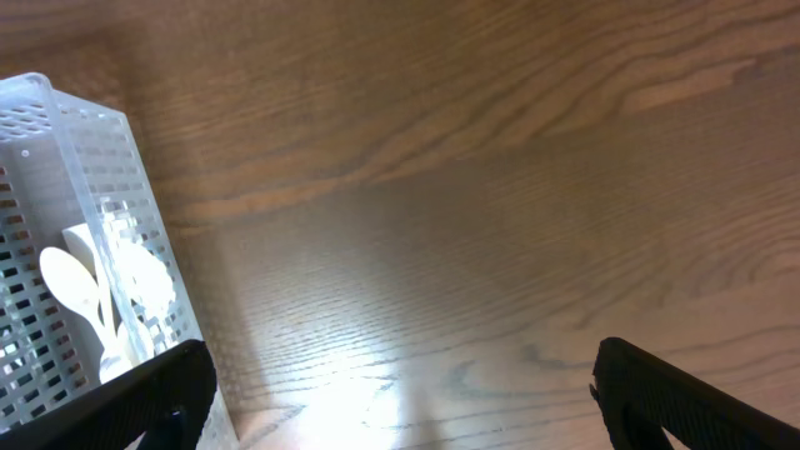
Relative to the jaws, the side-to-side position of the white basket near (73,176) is 0.207 m left.
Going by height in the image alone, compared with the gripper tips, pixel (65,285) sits higher.
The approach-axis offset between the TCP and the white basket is 0.172 m.
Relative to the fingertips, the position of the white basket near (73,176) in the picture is higher.
